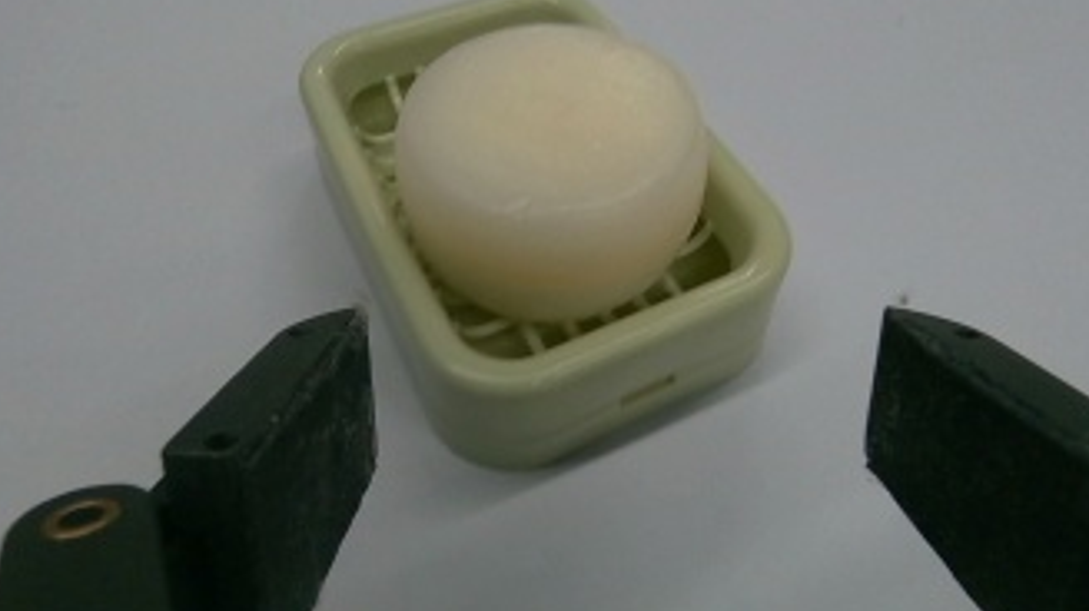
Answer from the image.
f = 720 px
**Question:** distance camera the round white soap
Answer in inches. A rough figure will do. Answer in JSON.
**Answer:** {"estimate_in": 6}

**Question:** Tell me if the round white soap is wider than 4 inches. Answer in JSON.
**Answer:** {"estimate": false}

